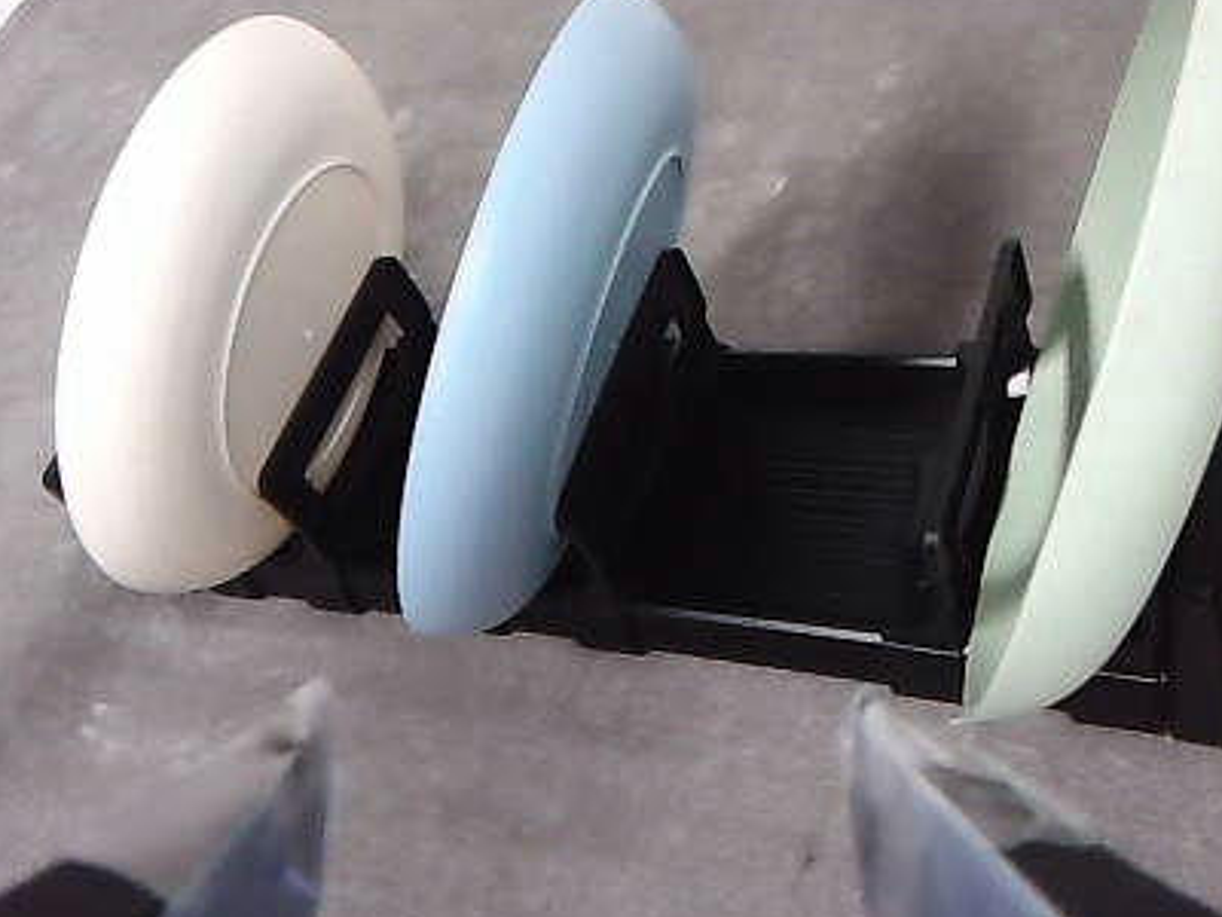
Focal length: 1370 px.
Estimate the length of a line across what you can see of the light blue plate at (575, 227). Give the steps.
Actual size ~ 17.7 cm
Opposite edges: (429, 630), (655, 6)
Size in the image = sqrt((655 - 429)**2 + (630 - 6)**2) = 664 px
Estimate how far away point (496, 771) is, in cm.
44.7
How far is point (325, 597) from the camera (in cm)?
51.2
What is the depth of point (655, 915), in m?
0.398
